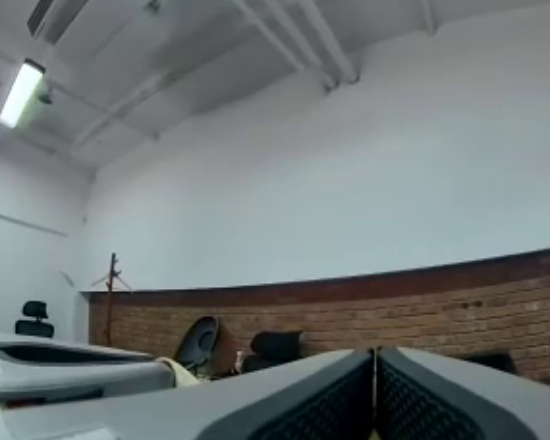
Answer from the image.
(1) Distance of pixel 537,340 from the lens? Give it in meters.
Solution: 1.0
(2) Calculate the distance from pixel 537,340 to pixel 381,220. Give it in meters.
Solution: 1.1
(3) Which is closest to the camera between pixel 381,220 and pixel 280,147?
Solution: pixel 381,220
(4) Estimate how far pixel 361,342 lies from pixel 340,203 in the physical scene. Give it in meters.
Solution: 0.8
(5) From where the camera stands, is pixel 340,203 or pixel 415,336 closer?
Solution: pixel 415,336
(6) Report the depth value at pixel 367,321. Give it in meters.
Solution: 1.6
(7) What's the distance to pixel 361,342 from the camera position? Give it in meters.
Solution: 1.6
